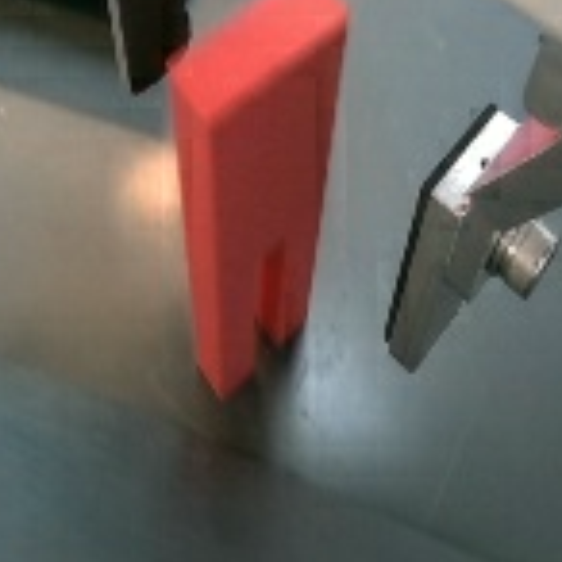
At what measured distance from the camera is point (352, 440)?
199 mm

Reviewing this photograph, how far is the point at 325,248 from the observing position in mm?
230

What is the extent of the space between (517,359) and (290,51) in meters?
0.132

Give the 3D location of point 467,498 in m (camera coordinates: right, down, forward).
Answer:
(0.059, 0.052, 0.193)

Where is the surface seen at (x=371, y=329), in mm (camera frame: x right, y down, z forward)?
(32, 13, 216)

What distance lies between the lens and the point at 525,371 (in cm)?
21.3

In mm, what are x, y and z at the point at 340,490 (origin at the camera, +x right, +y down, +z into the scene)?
(19, 50, 192)

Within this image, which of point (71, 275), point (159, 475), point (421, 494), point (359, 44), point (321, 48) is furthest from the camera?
point (359, 44)

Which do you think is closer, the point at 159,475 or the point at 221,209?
the point at 221,209

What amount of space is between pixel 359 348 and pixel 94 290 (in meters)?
0.097

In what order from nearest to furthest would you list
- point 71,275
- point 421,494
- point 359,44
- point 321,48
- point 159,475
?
point 321,48 → point 159,475 → point 421,494 → point 71,275 → point 359,44

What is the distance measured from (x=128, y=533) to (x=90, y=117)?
15.4 centimetres

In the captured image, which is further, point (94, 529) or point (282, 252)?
point (282, 252)

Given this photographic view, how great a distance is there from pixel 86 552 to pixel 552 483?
0.480 feet

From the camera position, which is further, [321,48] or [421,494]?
[421,494]

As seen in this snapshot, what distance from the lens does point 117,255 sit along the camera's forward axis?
0.223 m

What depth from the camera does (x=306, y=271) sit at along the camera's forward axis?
191 mm

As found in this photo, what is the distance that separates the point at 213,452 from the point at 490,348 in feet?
0.338

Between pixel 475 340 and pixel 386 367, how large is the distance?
3.3 centimetres

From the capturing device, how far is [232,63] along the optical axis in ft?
0.408

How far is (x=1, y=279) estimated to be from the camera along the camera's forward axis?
21.6cm

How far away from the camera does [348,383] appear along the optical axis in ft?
0.680

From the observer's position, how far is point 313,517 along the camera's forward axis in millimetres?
170
